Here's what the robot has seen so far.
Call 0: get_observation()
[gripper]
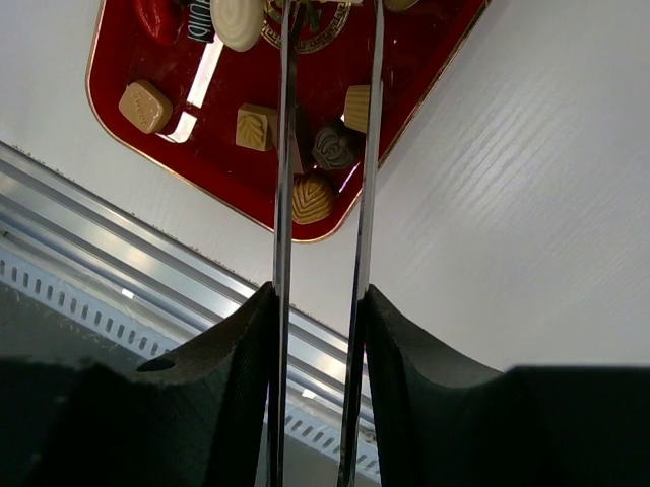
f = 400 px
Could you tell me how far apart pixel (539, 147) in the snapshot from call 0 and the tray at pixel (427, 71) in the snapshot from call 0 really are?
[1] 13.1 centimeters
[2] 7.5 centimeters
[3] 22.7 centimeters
[2] 7.5 centimeters
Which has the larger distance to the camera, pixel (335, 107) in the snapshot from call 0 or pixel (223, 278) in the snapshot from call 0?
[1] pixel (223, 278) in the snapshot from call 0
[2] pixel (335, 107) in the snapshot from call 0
[1] pixel (223, 278) in the snapshot from call 0
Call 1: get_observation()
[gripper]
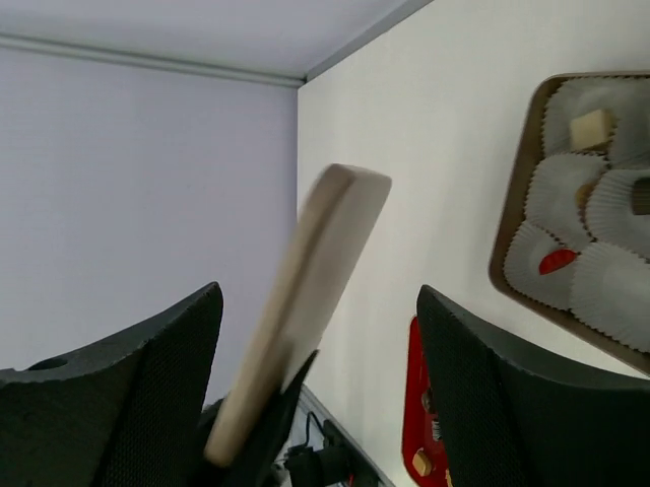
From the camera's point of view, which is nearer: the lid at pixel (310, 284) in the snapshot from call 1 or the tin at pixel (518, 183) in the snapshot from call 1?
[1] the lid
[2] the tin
[1] the lid
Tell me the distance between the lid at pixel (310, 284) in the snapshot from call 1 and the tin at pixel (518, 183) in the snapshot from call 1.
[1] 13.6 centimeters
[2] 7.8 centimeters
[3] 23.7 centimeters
[3] 23.7 centimeters
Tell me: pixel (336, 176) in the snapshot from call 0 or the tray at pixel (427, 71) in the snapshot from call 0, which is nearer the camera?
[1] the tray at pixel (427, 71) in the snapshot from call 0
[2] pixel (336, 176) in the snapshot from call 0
[1] the tray at pixel (427, 71) in the snapshot from call 0
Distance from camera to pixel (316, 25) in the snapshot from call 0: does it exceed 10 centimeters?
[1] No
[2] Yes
[2] Yes
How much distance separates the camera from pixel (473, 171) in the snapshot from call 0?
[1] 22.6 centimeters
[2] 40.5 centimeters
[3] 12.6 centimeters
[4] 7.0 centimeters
[1] 22.6 centimeters
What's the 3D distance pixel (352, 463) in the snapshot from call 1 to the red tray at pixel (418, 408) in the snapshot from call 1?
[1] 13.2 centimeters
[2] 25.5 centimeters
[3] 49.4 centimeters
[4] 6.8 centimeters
[2] 25.5 centimeters
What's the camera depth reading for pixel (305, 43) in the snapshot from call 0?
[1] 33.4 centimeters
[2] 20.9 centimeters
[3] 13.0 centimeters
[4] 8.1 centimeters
[2] 20.9 centimeters
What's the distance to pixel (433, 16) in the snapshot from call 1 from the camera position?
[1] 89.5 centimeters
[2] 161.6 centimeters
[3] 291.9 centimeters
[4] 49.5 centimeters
[4] 49.5 centimeters
